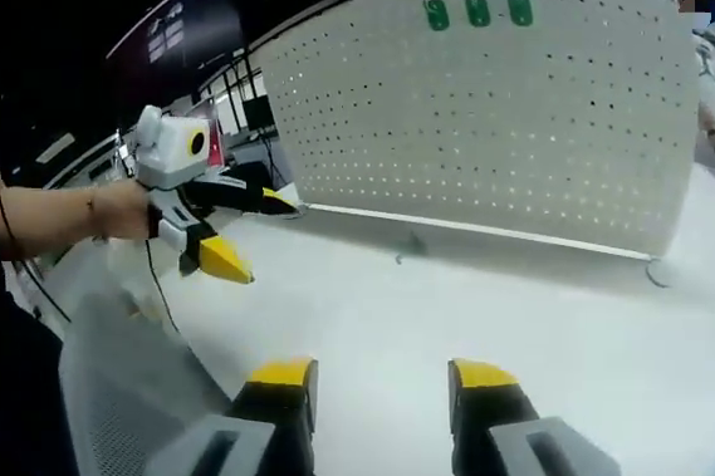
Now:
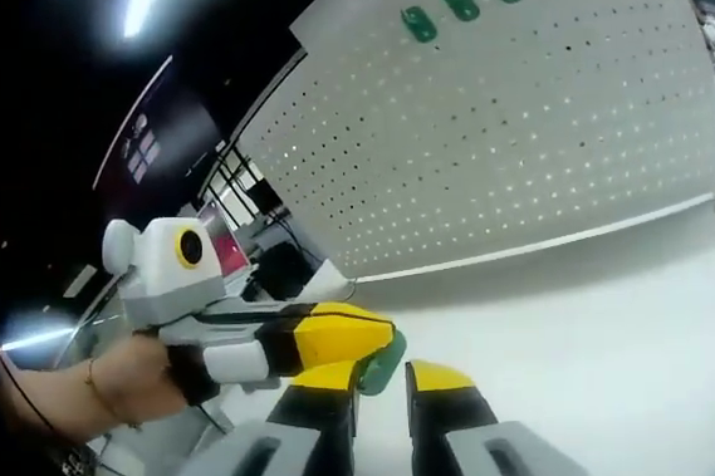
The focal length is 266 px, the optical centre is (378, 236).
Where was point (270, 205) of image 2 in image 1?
[261, 122]
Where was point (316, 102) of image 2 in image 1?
[332, 45]
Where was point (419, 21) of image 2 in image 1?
[437, 13]
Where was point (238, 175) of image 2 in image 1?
[242, 84]
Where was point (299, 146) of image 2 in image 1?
[305, 75]
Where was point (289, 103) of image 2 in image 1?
[311, 38]
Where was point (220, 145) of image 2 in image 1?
[239, 51]
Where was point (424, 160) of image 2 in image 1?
[404, 124]
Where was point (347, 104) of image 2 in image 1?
[357, 55]
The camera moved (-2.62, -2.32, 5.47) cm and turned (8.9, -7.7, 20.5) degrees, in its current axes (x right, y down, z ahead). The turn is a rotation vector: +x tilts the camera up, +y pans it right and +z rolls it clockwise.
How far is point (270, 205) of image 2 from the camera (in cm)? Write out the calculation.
Same point in image 1: (261, 122)
Lens distortion: too large to triangulate
Depth ≈ 284.8 cm
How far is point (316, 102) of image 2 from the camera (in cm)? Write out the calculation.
Same point in image 1: (332, 45)
Lens distortion: too large to triangulate
Depth ≈ 31.9 cm
